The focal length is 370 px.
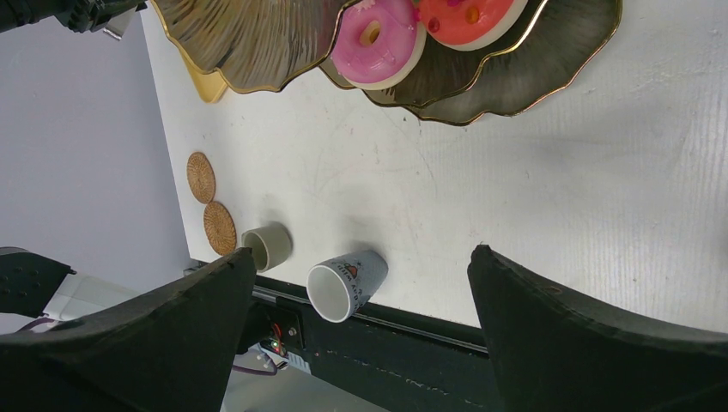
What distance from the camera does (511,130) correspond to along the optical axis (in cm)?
34.2

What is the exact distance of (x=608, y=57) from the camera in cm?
28.5

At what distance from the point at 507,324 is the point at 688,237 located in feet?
0.858

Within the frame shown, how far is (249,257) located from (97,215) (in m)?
0.770

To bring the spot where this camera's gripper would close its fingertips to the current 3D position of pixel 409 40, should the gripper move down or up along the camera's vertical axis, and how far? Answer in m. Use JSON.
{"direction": "up", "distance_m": 0.122}

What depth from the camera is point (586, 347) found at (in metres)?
0.071

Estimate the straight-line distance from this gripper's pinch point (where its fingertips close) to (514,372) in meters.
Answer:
0.069

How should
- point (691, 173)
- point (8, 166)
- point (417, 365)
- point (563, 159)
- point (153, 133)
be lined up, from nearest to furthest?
point (691, 173) < point (563, 159) < point (417, 365) < point (8, 166) < point (153, 133)

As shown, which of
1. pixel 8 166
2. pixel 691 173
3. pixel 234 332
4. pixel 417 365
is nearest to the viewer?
pixel 234 332

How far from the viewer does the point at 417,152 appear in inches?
16.07

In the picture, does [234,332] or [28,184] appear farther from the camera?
[28,184]

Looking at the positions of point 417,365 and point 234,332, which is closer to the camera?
point 234,332

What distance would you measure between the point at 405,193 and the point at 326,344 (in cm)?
29.9

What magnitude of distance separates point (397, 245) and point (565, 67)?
0.257m

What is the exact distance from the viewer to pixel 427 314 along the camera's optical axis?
44.7cm

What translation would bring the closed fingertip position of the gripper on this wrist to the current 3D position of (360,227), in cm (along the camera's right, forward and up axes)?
(-0.4, 33.7, -0.7)

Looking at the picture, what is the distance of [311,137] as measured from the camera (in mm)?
507

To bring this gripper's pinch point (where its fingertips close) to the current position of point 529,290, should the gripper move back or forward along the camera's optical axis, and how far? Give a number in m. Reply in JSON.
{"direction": "back", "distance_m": 0.053}

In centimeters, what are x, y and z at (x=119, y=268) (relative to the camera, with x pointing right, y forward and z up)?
(-51.6, 77.6, -12.5)

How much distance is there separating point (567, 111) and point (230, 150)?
0.519m

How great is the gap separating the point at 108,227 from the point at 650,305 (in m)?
0.886

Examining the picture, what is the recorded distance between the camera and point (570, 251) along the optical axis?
0.331 meters

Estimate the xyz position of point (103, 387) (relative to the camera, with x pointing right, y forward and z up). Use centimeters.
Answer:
(-4.5, 6.4, -3.1)

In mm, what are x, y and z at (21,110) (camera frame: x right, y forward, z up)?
(-599, 641, 172)

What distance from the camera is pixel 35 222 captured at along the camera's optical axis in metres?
0.670

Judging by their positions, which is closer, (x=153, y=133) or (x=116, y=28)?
(x=116, y=28)

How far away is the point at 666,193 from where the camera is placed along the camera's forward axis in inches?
10.99
